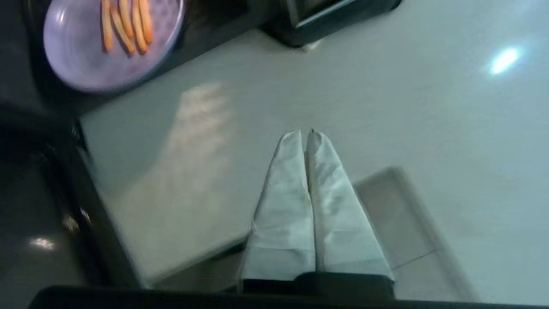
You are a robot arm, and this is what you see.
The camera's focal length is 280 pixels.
From where the picture was taken, the point at (459, 156) is about 313 mm away.
From where the picture was taken, the point at (347, 51) is about 354 mm away.
From where the picture was taken, the point at (379, 23) is about 352 mm away.
From where the picture was taken, the point at (229, 145) is about 364 mm away.
